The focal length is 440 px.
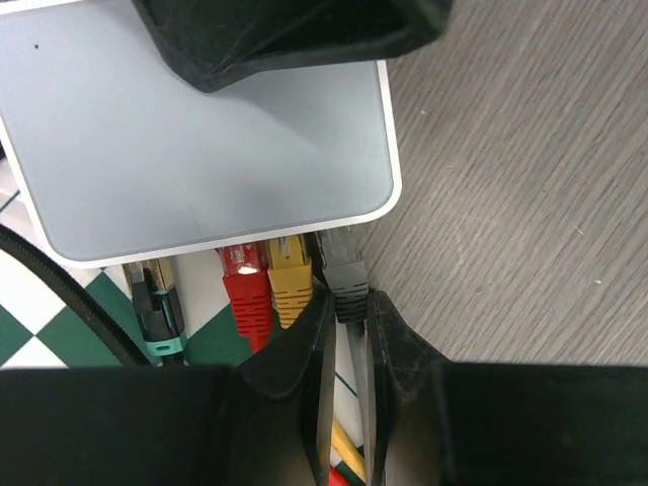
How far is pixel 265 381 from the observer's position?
7.4 cm

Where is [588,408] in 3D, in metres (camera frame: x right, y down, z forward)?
(0.020, 0.012, 0.031)

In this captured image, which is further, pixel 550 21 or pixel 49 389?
pixel 550 21

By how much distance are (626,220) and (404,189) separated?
7.6 cm

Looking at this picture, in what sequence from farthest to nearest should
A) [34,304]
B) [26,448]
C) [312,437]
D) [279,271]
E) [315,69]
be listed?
[34,304], [279,271], [315,69], [312,437], [26,448]

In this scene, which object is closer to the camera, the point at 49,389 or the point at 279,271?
the point at 49,389

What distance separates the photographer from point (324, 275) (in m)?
0.142

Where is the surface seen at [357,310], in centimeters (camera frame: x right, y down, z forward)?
(1.1, 2.2, 14.3)

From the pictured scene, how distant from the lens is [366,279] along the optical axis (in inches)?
5.55

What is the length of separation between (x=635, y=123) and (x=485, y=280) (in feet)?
0.229

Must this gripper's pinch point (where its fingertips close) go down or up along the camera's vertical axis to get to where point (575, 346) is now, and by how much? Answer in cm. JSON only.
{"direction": "down", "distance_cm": 1.9}

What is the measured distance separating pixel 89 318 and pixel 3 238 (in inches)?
1.45

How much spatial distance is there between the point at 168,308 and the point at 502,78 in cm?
13.0

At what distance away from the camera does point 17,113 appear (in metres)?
0.117

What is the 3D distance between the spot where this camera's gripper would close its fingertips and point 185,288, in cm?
5.6

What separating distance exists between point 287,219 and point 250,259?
0.020 metres

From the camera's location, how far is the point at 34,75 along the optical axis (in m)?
0.114

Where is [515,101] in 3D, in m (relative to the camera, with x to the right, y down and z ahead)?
(0.061, -0.045, 0.134)

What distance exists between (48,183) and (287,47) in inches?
3.22

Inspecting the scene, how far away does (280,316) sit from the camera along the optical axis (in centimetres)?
14.0

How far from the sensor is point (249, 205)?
0.400ft

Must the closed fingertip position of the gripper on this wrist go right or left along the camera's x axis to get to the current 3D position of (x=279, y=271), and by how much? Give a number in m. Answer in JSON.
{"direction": "left", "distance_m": 0.021}

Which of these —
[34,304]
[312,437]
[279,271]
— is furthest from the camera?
[34,304]

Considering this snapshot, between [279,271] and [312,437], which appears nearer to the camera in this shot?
[312,437]

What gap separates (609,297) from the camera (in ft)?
0.475

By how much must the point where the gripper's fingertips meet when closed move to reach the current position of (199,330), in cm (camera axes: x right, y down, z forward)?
(-5.1, 1.2, 0.8)

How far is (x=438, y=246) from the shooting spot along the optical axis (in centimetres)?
14.6
